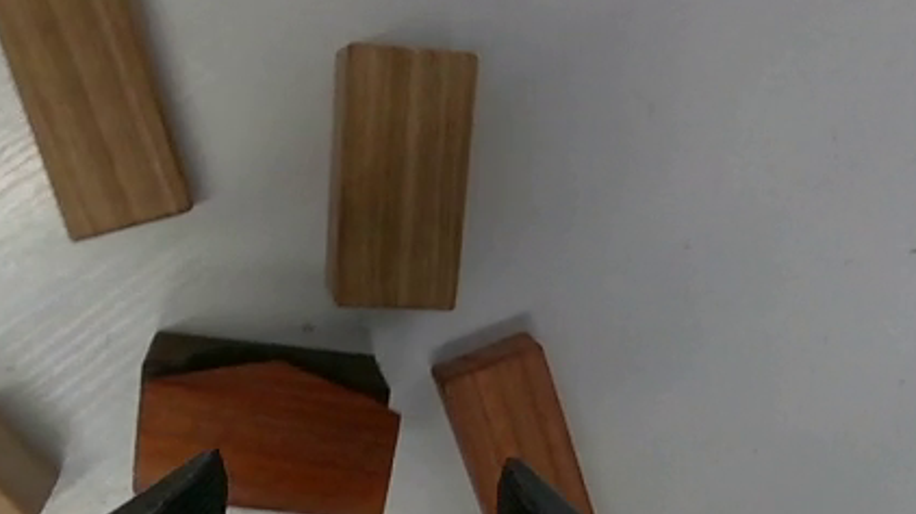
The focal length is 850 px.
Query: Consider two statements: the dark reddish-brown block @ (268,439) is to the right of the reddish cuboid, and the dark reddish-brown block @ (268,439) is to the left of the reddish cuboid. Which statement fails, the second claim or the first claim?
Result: The first claim
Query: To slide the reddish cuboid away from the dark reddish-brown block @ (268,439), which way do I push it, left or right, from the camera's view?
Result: Right
